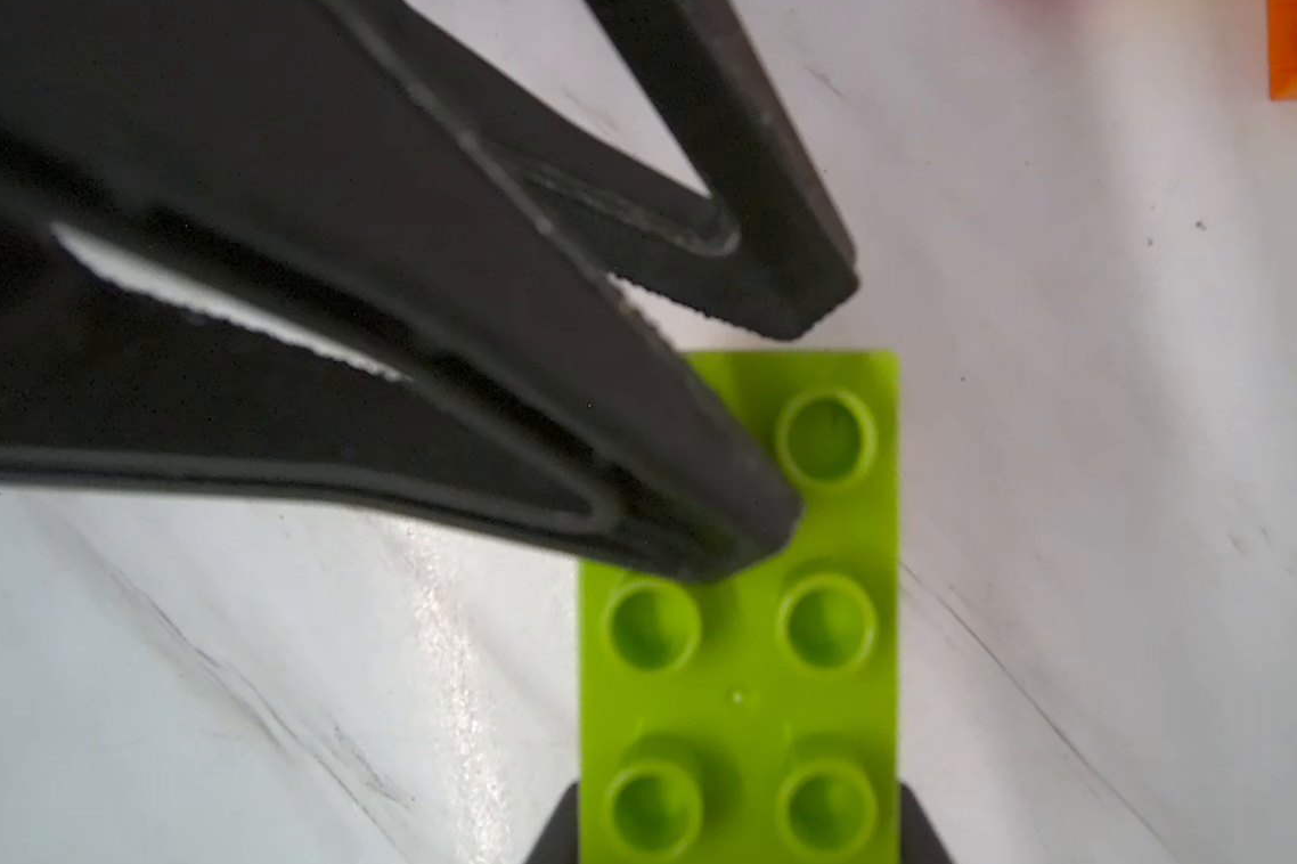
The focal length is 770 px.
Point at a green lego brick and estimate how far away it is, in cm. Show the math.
Pixel: (733, 678)
Opposite edges: (580, 696), (896, 696)
Size in the image = 896 - 580 = 316 px
Actual size ≈ 3.1 cm
Distance = focal length × actual size / size in the image = 770 × 3.1 / 316 = 7.6 cm
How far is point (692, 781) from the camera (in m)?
0.071
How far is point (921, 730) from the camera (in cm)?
20.7
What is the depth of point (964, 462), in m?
0.207
